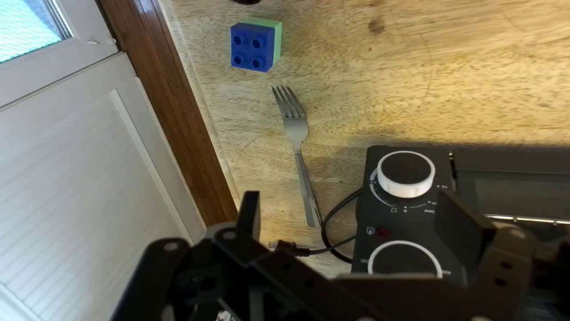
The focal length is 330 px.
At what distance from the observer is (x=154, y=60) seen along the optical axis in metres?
1.51

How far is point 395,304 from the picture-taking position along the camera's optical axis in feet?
0.28

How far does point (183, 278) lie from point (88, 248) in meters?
1.58

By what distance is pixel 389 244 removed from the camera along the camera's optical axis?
8.29 inches

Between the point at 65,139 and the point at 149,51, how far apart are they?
521mm

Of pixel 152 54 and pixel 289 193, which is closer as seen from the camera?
pixel 289 193

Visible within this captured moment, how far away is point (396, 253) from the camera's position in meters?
0.20

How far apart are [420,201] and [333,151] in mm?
127

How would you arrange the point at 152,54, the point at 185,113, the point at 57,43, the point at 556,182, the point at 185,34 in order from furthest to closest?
the point at 185,113, the point at 152,54, the point at 57,43, the point at 185,34, the point at 556,182

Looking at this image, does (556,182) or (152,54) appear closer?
(556,182)

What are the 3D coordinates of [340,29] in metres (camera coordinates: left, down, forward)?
(-0.045, -0.113, 0.278)

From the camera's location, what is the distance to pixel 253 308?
0.325 feet

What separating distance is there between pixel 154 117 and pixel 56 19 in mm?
590

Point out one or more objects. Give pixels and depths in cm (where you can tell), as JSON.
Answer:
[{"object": "fork", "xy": [296, 129], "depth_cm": 35.1}, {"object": "blue-green block", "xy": [253, 47], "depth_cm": 26.3}, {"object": "power cord", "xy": [324, 233]}, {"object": "top knob", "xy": [404, 259], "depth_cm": 20.1}, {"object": "bottom knob", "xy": [406, 173], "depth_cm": 25.5}]

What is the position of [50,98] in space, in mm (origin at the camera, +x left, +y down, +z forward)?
(888, -240, 1225)

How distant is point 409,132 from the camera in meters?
0.32

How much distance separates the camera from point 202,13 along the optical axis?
0.30 meters

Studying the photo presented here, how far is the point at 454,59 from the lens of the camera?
0.27 meters
